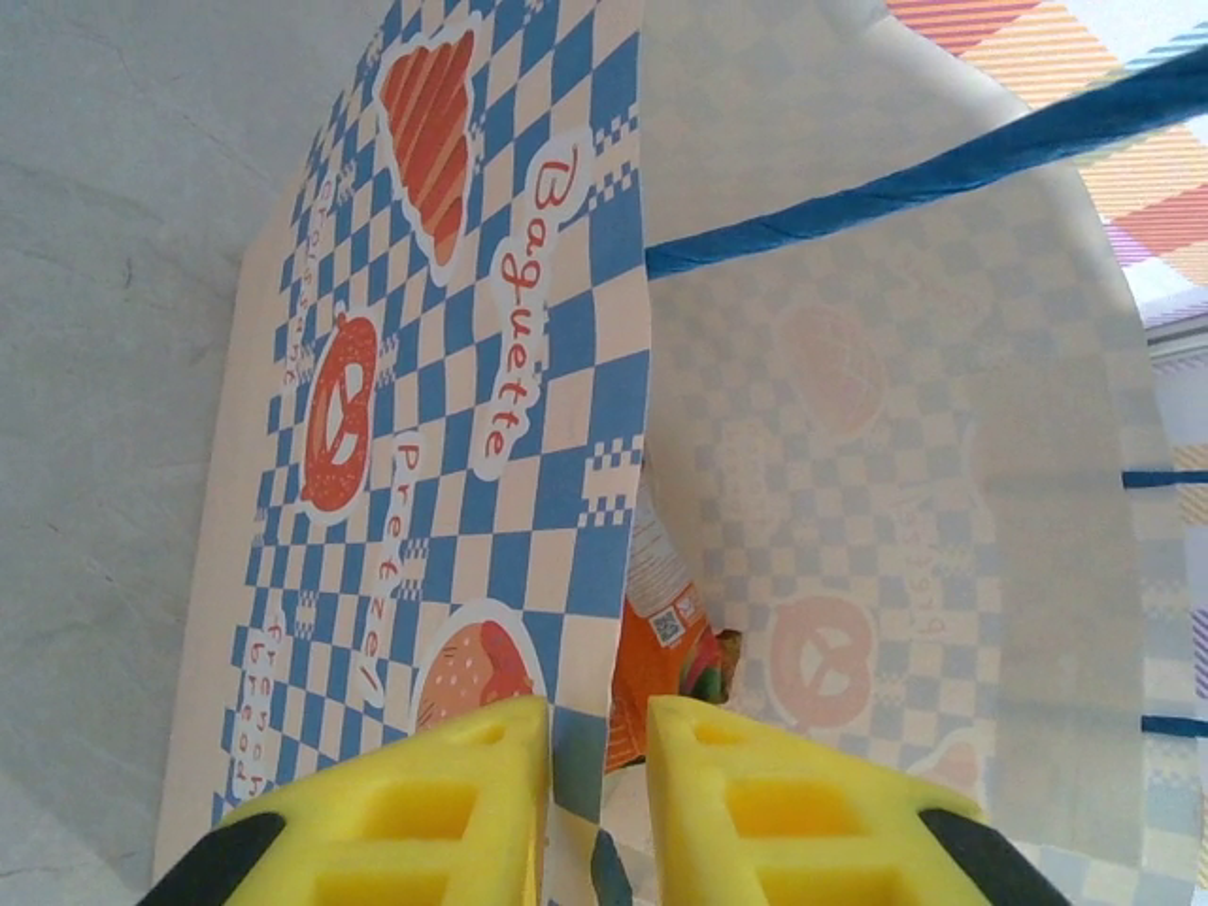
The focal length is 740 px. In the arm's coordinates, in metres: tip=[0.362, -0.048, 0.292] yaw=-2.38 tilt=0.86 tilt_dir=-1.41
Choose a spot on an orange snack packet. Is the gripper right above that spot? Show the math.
Orange snack packet: pixel (661, 665)
Spot straight below the gripper: (590, 733)
Error right in the image ≈ 0.126 m
Error up in the image ≈ -0.003 m
Image right, in the arm's axes = (cos(yaw), sin(yaw)) = (cos(-2.38), sin(-2.38)) = (-0.724, -0.690)
Image up, in the arm's axes = (-sin(yaw), cos(yaw)) = (0.690, -0.724)
Move = error right × image right + error up × image up = 0.126 × (-0.724, -0.690) + (-0.003) × (0.690, -0.724) = (-0.093, -0.085) m
Target = tip + move = (0.362, -0.048) + (-0.093, -0.085) = (0.269, -0.133) m
Distance to move = √((-0.093)² + (-0.085)²) = 0.126 m
Lined up (within 0.02 m)? 0.126 ≥ 0.02, so no
